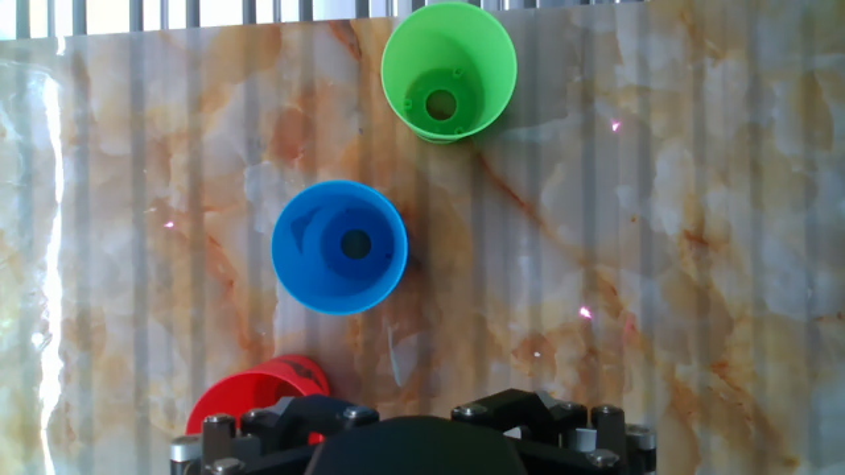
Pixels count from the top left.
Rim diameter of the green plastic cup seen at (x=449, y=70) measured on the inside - 6.7 cm
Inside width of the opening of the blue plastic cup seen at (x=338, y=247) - 6.9 cm
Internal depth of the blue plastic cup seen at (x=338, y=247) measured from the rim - 9.0 cm
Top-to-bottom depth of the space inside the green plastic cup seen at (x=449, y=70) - 9.0 cm
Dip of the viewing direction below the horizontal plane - 89 degrees
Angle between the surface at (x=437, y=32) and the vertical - 4 degrees
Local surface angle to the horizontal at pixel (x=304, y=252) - 76 degrees
